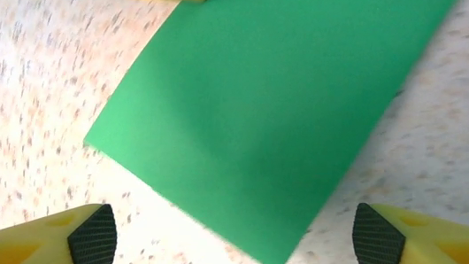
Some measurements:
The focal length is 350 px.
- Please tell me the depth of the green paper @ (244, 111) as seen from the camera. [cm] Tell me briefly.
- Close to 14.4 centimetres.
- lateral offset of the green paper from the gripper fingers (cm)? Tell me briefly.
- For the green paper: 0.5 centimetres right.
